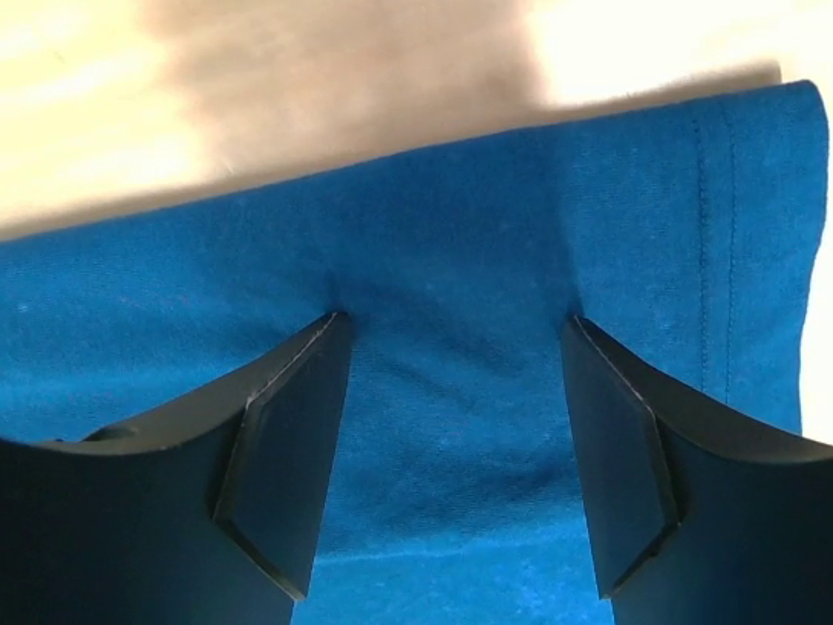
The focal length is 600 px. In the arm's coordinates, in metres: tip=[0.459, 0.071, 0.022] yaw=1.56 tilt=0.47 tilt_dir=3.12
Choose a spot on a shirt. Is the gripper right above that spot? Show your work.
Shirt: pixel (461, 229)
Where the gripper would land: (452, 329)
Gap right in the picture ≈ 0.002 m
Gap up in the picture ≈ 0.027 m
Picture right, in the arm's axes = (cos(yaw), sin(yaw)) = (cos(1.56), sin(1.56)) = (0.011, 1.000)
Picture up, in the arm's axes = (-sin(yaw), cos(yaw)) = (-1.000, 0.011)
Move = gap right × picture right + gap up × picture up = 0.002 × (0.011, 1.000) + 0.027 × (-1.000, 0.011) = (-0.027, 0.002) m
New position = tip + move = (0.459, 0.071) + (-0.027, 0.002) = (0.432, 0.073) m
Distance to move = √((-0.027)² + 0.002²) = 0.027 m
Lined up (within 0.02 m)? 0.027 ≥ 0.02, so no
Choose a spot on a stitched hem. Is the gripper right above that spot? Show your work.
Stitched hem: pixel (721, 242)
Where the gripper would land: (452, 329)
Gap right in the picture ≈ 0.063 m
Gap up in the picture ≈ 0.024 m
Picture right, in the arm's axes = (cos(yaw), sin(yaw)) = (cos(1.56), sin(1.56)) = (0.011, 1.000)
Picture up, in the arm's axes = (-sin(yaw), cos(yaw)) = (-1.000, 0.011)
Move = gap right × picture right + gap up × picture up = 0.063 × (0.011, 1.000) + 0.024 × (-1.000, 0.011) = (-0.023, 0.063) m
New position = tip + move = (0.459, 0.071) + (-0.023, 0.063) = (0.436, 0.134) m
Distance to move = √((-0.023)² + 0.063²) = 0.067 m
Lined up (within 0.02 m)? 0.067 ≥ 0.02, so no
